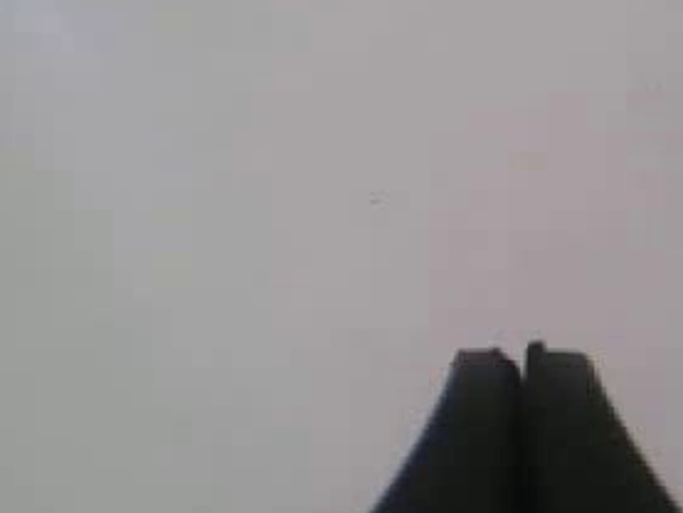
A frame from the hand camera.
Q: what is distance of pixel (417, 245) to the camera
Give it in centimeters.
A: roughly 30.5 centimeters
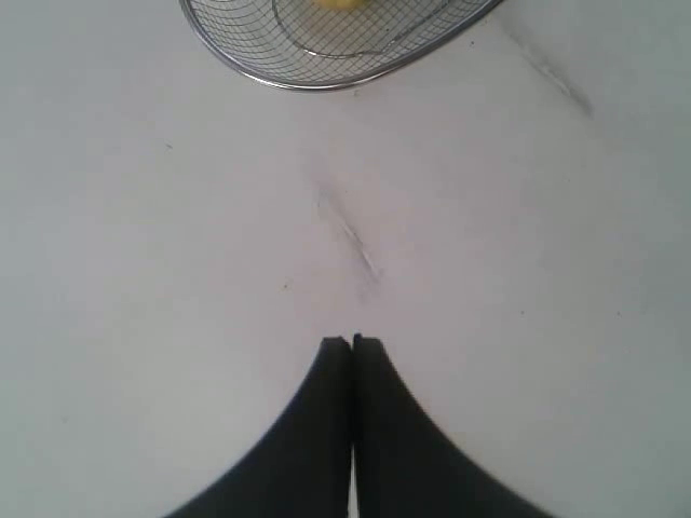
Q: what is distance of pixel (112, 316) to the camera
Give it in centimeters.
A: roughly 38.3 centimeters
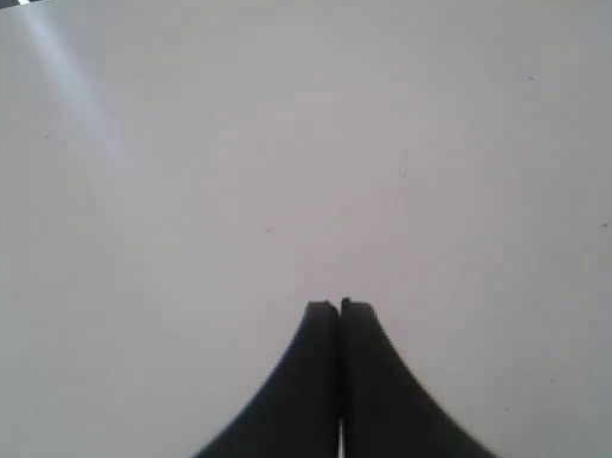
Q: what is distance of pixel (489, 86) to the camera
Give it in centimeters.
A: roughly 37.6 centimeters
